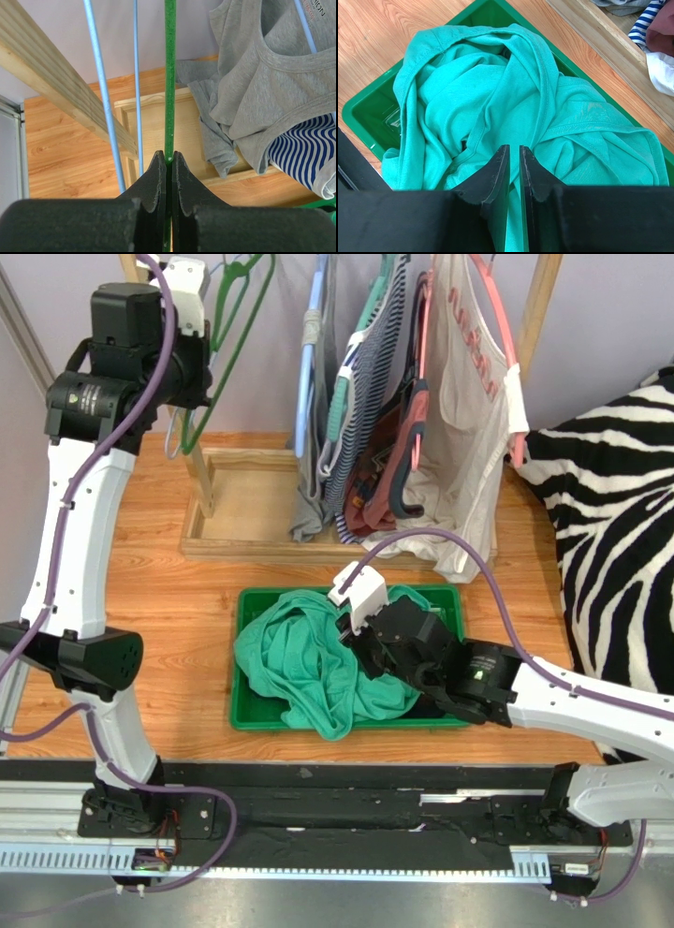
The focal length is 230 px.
Q: closer one? pixel [520, 120] / the bin at [362, 113]
A: The nearer one is pixel [520, 120].
Q: closer one? pixel [412, 171] / pixel [340, 125]
A: The nearer one is pixel [412, 171].
Q: closer one? pixel [620, 103] / pixel [529, 164]
A: The nearer one is pixel [529, 164].
